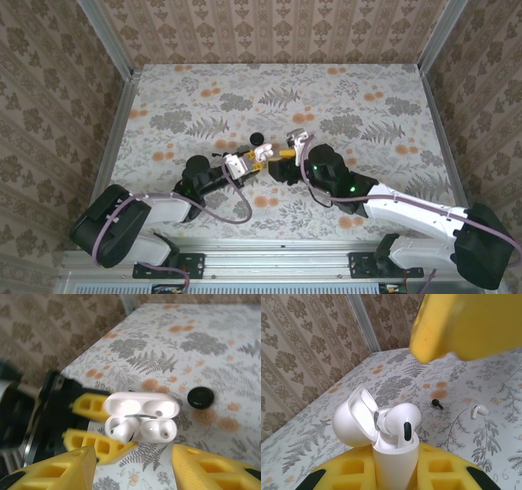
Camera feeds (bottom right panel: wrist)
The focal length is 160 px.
Which is at a greater distance from the camera, the white charging case near (x=393, y=457) or the table near (x=505, y=437)?
Answer:
the table
Is it the case that pixel (x=482, y=465) lies farther from the camera than pixel (x=514, y=379)?
Answer:
no
hey which is further back, pixel (x=296, y=314) or pixel (x=393, y=466)
Answer:
pixel (x=296, y=314)
Say the depth of pixel (x=372, y=377).
Answer:
about 22.8 inches
How far does pixel (x=438, y=387) lie from the point of view of this shot?
Answer:
about 15.5 inches
how far away is pixel (x=439, y=333) from the camera in this shot
Answer:
about 3.7 inches
